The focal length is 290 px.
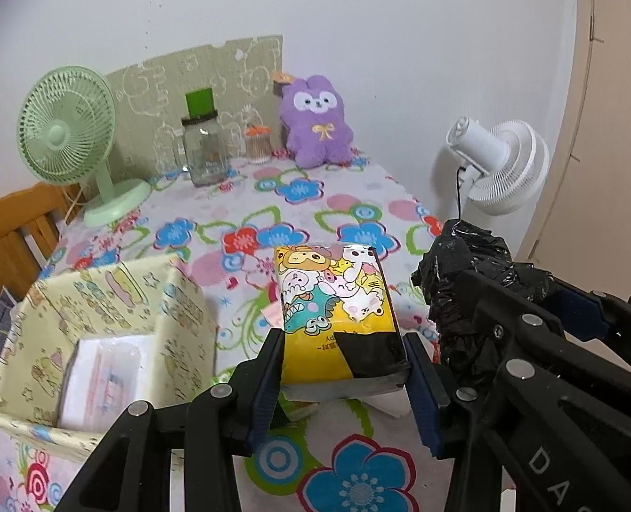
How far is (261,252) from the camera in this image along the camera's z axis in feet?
1.197

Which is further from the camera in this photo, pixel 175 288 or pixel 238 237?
pixel 238 237

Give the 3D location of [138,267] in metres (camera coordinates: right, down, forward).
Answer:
(-0.148, 0.008, 0.209)

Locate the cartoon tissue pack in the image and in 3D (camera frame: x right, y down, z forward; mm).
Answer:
(339, 305), at (9, 20, 113)

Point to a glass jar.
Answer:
(205,150)

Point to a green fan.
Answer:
(68, 131)

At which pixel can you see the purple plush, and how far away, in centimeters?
(316, 127), 53.2 centimeters

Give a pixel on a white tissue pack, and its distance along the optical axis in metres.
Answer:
(103,376), 0.218 metres

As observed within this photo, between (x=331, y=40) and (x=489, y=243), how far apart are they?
63.3 centimetres

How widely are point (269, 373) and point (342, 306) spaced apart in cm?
4.1

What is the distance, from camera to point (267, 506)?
0.148 m

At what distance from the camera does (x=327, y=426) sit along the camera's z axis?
0.198 metres

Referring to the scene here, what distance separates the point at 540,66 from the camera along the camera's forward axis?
0.619 meters

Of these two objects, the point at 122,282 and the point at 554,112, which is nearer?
the point at 122,282

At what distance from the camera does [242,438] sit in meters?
0.062

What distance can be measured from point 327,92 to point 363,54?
0.158m

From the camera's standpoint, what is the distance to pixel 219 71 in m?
0.518

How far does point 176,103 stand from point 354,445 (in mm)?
690

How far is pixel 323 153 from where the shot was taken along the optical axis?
0.550 metres

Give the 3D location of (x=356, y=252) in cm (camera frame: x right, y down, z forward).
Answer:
(1.9, -0.2, 13.6)

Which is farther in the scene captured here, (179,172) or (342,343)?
(179,172)

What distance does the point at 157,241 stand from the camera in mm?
403

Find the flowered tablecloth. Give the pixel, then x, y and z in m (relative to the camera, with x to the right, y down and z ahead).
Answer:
[358, 489], at (0.026, 0.167, 0.156)
